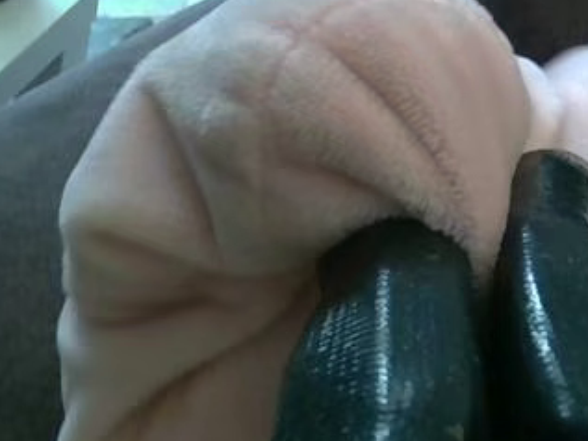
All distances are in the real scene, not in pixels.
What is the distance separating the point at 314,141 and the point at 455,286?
20 mm

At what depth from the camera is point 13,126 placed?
0.33 meters

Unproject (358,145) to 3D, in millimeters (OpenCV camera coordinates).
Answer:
(6, -8, 74)

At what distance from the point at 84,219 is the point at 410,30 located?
0.04 metres

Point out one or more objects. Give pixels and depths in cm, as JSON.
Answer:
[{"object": "plush ear", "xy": [303, 113], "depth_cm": 7.5}]

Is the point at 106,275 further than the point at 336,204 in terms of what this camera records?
Yes

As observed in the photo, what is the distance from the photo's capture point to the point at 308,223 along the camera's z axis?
79 mm

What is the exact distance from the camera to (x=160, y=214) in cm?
8.9

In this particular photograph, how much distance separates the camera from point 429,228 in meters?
0.07

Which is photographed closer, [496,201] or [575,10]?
[496,201]

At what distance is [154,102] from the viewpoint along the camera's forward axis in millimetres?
87

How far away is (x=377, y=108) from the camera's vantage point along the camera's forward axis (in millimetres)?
75

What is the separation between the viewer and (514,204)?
0.263 feet

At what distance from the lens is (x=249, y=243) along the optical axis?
86 millimetres

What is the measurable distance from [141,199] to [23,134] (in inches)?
9.97

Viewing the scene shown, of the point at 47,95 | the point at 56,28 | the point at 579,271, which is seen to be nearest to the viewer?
the point at 579,271

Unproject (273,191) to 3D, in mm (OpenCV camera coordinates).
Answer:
(-2, -3, 79)

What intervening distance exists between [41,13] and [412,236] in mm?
670
